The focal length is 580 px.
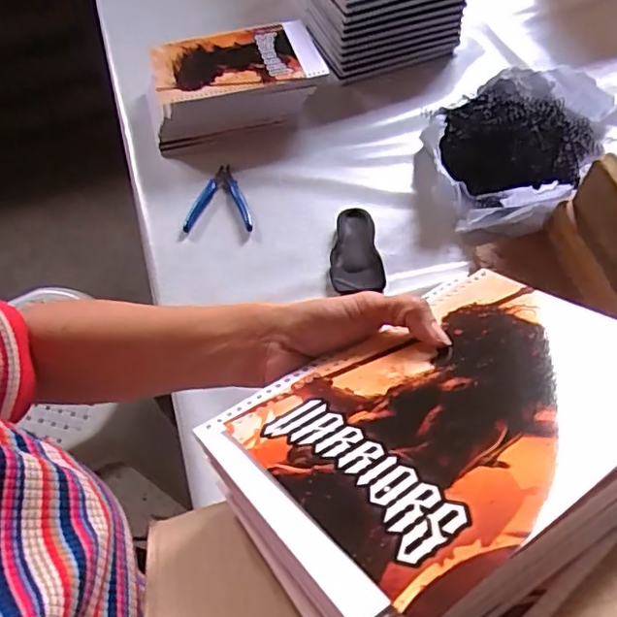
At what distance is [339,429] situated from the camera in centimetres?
28.4

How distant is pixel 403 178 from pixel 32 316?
0.50m

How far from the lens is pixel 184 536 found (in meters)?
0.32

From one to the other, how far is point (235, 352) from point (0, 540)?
0.505 feet

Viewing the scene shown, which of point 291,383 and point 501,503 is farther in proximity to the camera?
point 291,383

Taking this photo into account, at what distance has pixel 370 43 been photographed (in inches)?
34.02

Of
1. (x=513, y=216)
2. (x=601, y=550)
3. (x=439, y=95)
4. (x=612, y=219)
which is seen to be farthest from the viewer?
(x=439, y=95)

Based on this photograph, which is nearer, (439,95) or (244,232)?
(244,232)

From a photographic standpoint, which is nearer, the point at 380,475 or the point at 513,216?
the point at 380,475

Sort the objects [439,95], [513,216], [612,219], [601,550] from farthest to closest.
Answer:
[439,95] → [513,216] → [612,219] → [601,550]

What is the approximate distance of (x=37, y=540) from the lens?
252 millimetres

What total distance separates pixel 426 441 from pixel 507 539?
0.06 meters

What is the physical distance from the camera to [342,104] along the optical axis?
85.3cm

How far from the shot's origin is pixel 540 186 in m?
0.63

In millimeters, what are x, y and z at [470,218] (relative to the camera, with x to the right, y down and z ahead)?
(192, -106, 683)

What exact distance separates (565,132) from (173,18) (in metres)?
0.83

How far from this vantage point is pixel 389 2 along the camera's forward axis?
0.81 meters

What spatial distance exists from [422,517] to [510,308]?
0.528 ft

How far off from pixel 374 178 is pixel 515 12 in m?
0.47

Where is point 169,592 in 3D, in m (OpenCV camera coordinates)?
(-0.069, 0.141, 0.286)

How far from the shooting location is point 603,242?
593 mm

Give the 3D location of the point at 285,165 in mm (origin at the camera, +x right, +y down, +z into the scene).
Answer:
(-31, -192, 775)

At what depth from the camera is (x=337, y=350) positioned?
341mm
